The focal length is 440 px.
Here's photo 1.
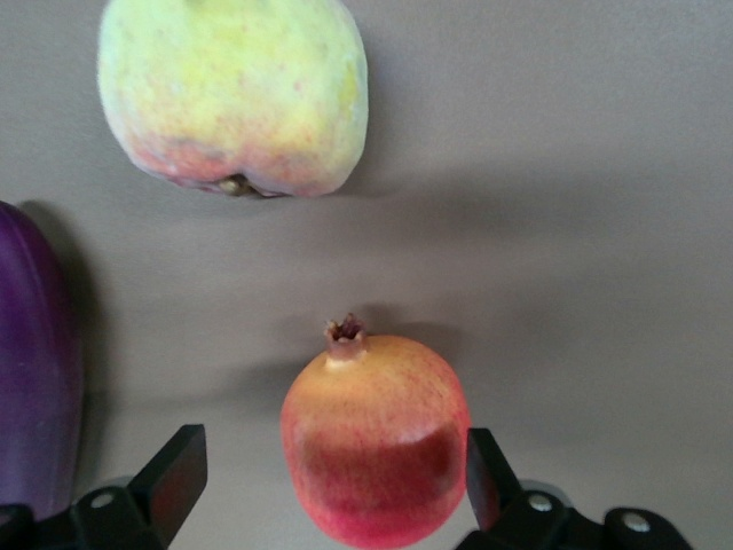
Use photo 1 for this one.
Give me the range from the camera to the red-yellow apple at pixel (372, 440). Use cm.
14.3

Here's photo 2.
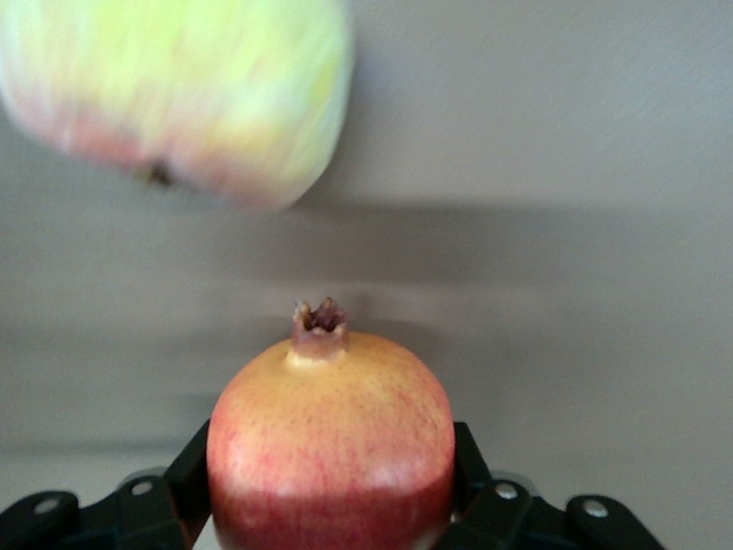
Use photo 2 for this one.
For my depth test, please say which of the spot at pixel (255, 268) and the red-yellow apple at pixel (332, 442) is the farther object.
spot at pixel (255, 268)

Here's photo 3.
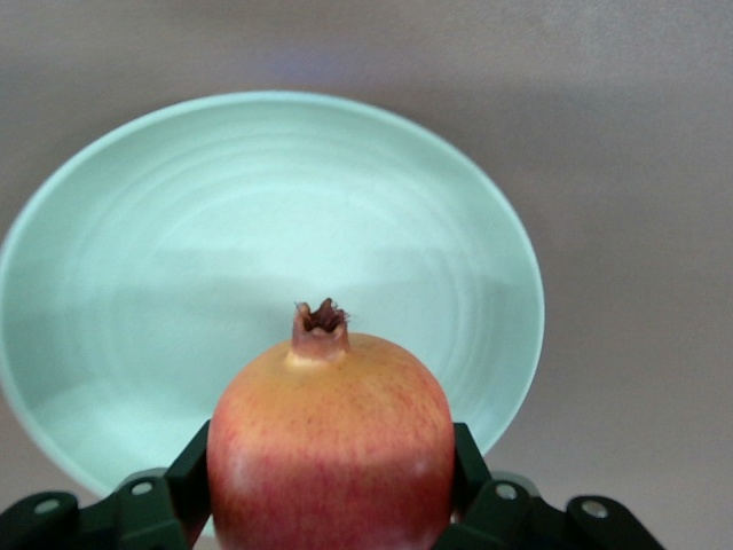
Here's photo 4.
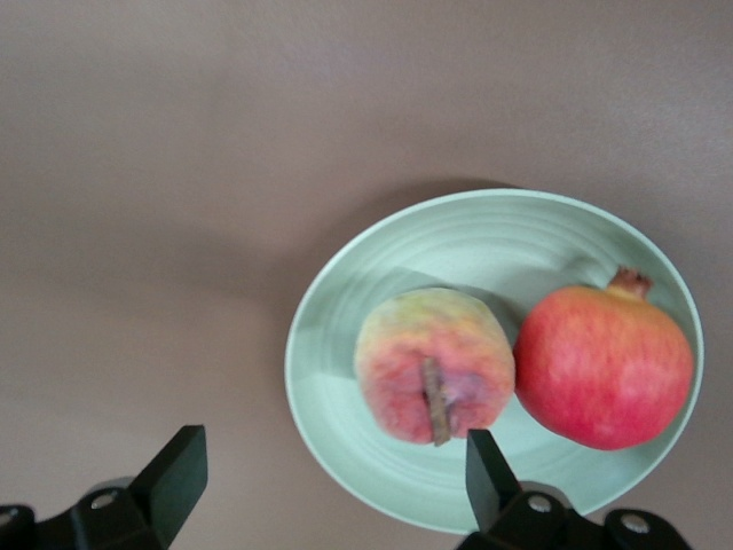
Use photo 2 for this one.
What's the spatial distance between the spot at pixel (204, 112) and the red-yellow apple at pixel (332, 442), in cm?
7.6

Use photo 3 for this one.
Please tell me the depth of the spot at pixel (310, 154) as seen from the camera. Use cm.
16.9

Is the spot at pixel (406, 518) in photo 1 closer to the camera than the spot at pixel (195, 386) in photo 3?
Yes.

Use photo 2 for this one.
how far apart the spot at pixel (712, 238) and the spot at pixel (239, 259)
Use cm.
18.2

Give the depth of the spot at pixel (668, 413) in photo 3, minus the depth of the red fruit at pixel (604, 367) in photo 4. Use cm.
6.3

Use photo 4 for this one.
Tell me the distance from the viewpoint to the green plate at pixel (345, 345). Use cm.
26.1

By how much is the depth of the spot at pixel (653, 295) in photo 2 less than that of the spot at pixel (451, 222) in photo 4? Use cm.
5.6

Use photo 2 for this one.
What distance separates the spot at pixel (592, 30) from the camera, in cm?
14.8

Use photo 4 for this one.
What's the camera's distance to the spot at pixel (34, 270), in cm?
26.9

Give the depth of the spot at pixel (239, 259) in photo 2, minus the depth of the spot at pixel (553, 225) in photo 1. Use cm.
-2.6

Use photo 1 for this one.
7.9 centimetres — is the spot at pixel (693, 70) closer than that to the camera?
No.

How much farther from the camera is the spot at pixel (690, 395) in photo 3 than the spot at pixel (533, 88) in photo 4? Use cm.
4.3

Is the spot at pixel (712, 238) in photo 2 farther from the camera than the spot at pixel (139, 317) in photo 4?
No.

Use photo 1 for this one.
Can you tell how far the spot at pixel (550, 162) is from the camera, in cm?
18.0

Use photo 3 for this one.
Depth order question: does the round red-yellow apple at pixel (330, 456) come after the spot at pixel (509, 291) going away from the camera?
No.

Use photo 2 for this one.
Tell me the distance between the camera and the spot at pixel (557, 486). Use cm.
19.9

